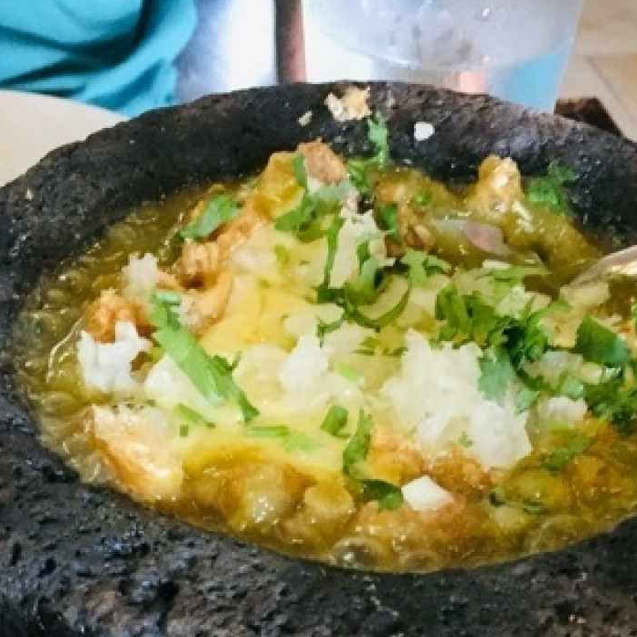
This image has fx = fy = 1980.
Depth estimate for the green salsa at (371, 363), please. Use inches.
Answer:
about 17.2 in
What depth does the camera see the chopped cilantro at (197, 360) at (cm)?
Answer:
about 42.0 cm
